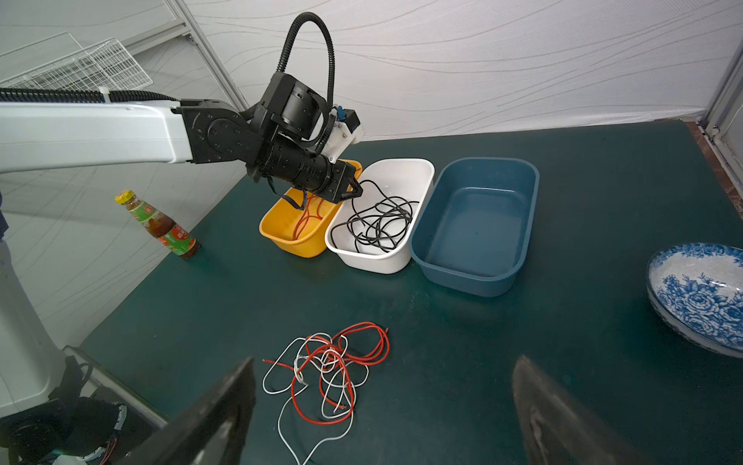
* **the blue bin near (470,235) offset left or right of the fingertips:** 155 mm to the right
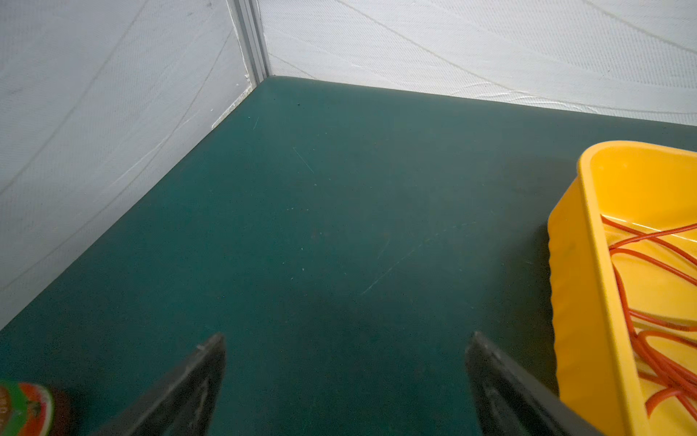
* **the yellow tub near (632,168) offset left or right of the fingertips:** 223 mm to the right
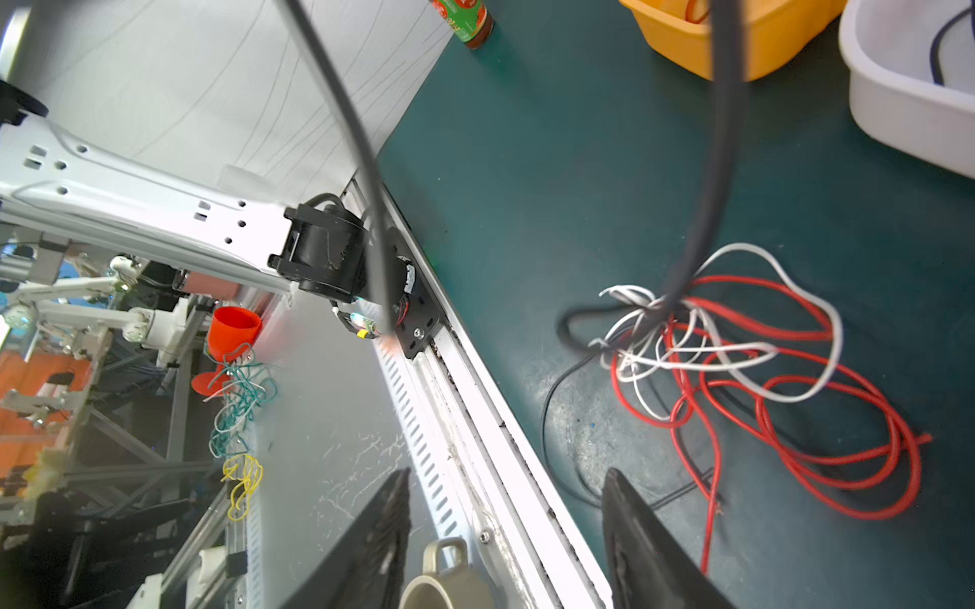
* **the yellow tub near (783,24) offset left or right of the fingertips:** 173 mm to the right
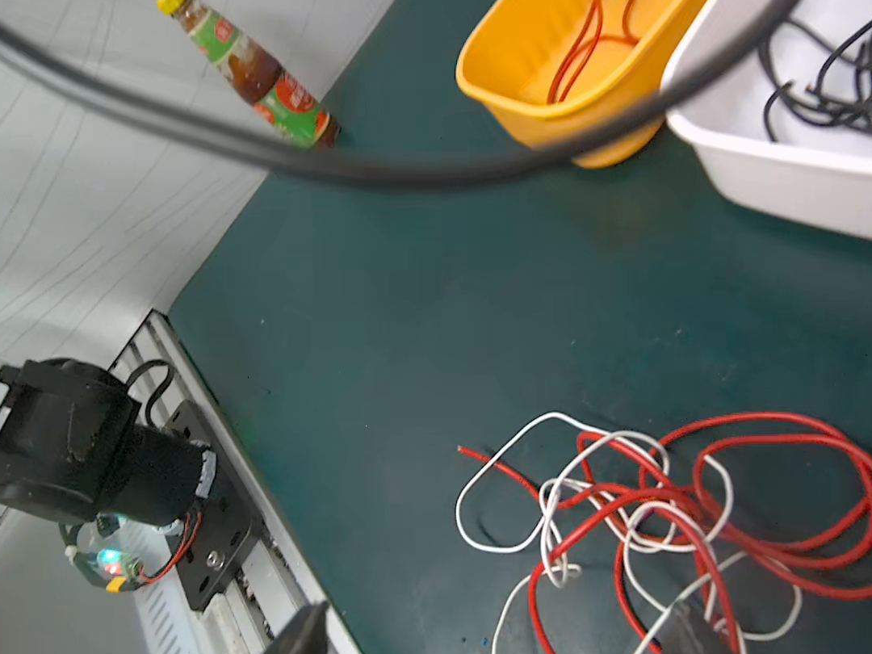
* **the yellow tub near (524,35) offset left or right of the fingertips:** 27 mm to the right
